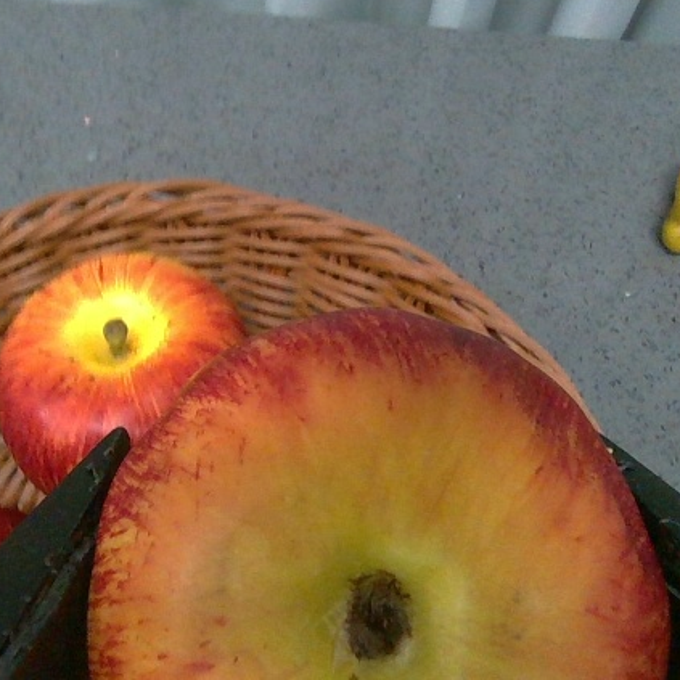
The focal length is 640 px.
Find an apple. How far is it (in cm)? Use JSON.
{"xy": [370, 495], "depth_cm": 6.6}
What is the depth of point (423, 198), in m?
0.31
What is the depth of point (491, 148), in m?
0.34
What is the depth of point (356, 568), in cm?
6.6
